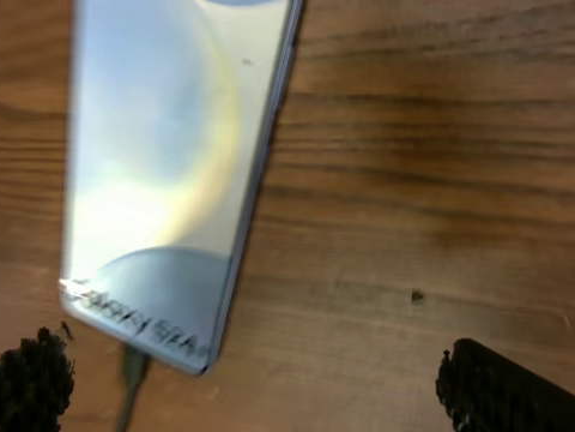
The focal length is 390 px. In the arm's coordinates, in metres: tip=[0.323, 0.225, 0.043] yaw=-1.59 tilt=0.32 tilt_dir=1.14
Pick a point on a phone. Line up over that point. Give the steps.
Phone: at (182, 60)
Where the gripper would land: (305, 273)
Error right in the picture ≈ -0.039 m
Error up in the picture ≈ 0.071 m
Picture right, in the arm's axes = (cos(yaw), sin(yaw)) = (cos(-1.59), sin(-1.59)) = (-0.019, -1.000)
Picture up, in the arm's axes = (-sin(yaw), cos(yaw)) = (1.000, -0.019)
Move = error right × picture right + error up × picture up = -0.039 × (-0.019, -1.000) + 0.071 × (1.000, -0.019) = (0.072, 0.038) m
Target = tip + move = (0.323, 0.225) + (0.072, 0.038) = (0.395, 0.263) m
Length of the move = √(0.072² + 0.038²) = 0.081 m
Lined up before the move (within 0.02 m)? 0.081 ≥ 0.02, so no
